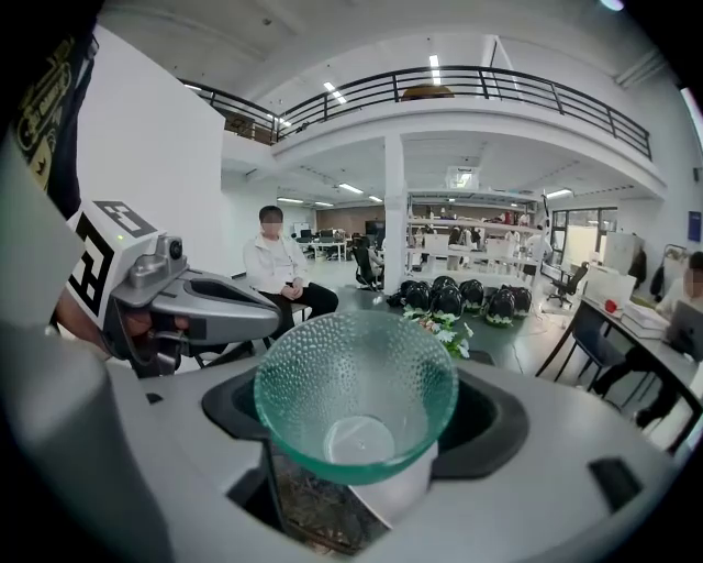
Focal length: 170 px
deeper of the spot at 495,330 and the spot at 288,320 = The spot at 495,330
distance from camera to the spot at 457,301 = 1.6 m
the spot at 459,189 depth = 1.8 m
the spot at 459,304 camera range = 1.6 m
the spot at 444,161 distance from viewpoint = 2.9 m
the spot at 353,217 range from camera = 6.4 m
